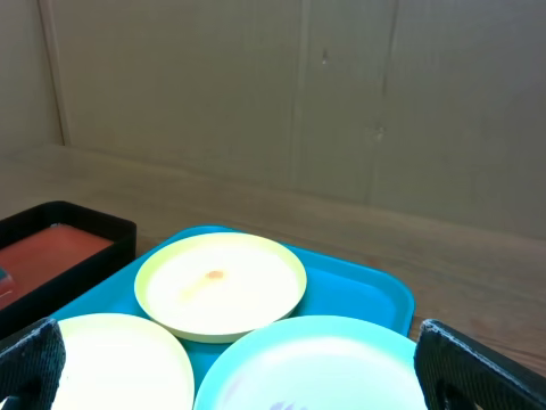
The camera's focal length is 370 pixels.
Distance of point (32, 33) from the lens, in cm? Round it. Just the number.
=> 87
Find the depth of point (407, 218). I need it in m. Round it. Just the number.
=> 0.58
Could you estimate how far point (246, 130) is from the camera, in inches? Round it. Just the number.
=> 27
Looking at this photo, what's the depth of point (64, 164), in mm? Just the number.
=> 816
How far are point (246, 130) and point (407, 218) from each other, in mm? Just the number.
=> 313
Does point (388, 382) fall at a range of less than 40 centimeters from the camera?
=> Yes.
